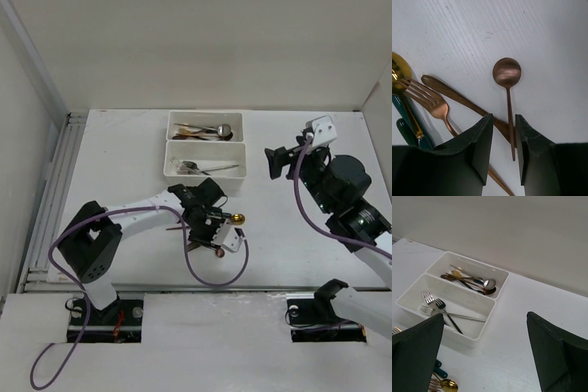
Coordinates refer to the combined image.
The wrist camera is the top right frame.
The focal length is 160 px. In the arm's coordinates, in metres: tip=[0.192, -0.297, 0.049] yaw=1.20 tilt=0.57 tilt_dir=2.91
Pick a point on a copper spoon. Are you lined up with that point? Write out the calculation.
Copper spoon: at (507, 72)
Spot straight below the gripper: (506, 105)
Error right in the picture ~ 0.002 m
Error up in the picture ~ 0.037 m
Picture right, in the arm's axes = (cos(yaw), sin(yaw)) = (cos(1.20), sin(1.20)) = (0.362, 0.932)
Picture up, in the arm's axes = (-sin(yaw), cos(yaw)) = (-0.932, 0.362)
Move = error right * picture right + error up * picture up = 0.002 * (0.362, 0.932) + 0.037 * (-0.932, 0.362) = (-0.034, 0.015) m
Target = tip + move = (0.192, -0.297) + (-0.034, 0.015) = (0.158, -0.282) m
Length of the move = sqrt((-0.034)**2 + 0.015**2) = 0.037 m
Lined up (within 0.02 m)? 0.037 >= 0.02, so no
